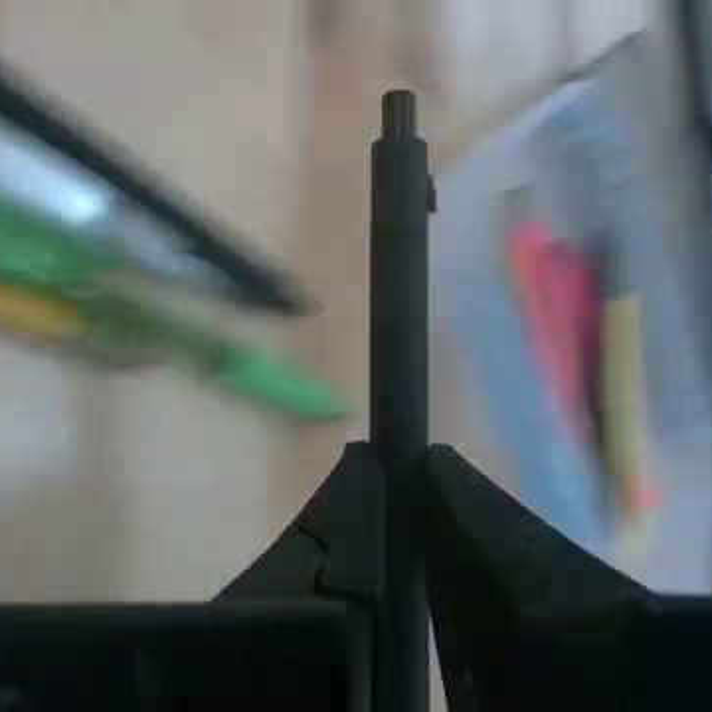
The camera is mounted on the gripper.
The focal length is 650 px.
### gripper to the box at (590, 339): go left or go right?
Right

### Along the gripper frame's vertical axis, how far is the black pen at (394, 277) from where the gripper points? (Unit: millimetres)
Up: 30 millimetres

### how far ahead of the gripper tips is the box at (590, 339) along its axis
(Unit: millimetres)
Approx. 172 millimetres

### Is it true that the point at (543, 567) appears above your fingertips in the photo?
No

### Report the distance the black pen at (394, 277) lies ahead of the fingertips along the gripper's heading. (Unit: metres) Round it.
Approx. 0.01 metres

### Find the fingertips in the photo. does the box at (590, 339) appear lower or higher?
Higher

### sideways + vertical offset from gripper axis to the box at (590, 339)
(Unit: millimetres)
Right: 102 millimetres and down: 34 millimetres

